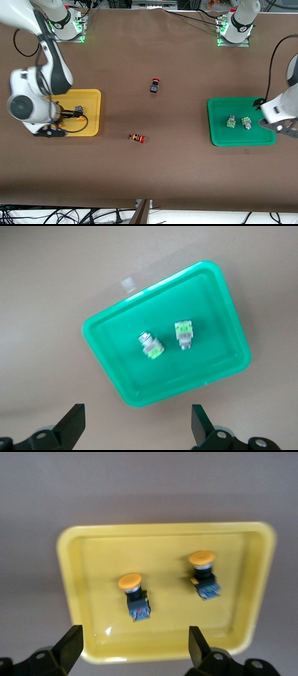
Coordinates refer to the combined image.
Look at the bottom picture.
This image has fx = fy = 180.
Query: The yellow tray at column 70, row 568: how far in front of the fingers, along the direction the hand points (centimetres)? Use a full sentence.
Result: Depth-wise, along the approach, the yellow tray at column 70, row 568 lies in front of the fingers by 12.8 cm.
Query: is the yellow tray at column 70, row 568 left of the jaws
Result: yes
